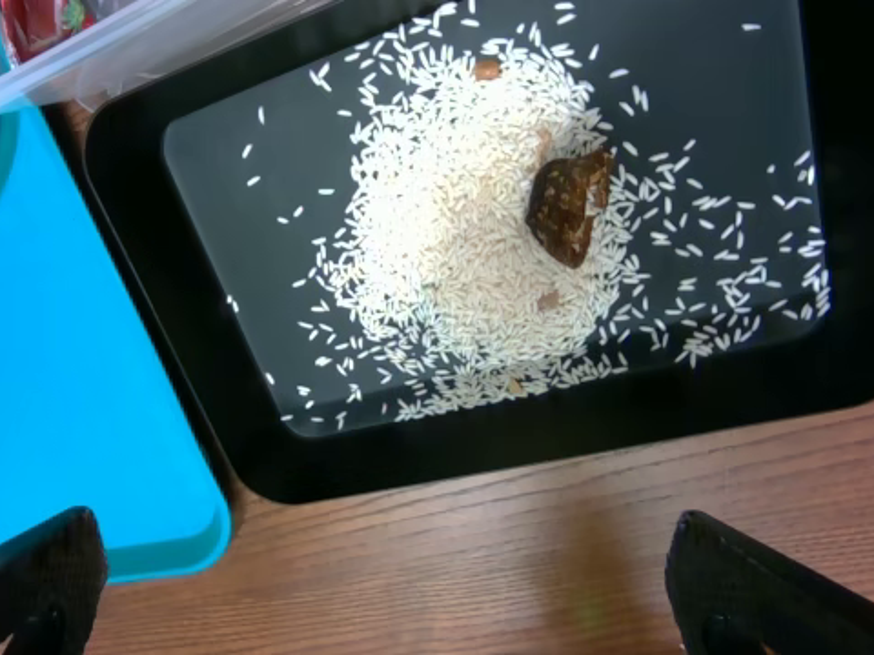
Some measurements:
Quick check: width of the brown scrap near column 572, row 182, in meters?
0.025 m.
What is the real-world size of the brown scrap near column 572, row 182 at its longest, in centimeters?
3.7 cm.
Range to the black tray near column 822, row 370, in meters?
0.234 m.
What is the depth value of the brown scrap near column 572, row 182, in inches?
8.4 in.
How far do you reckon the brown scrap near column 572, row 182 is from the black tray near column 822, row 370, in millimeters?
129 mm.
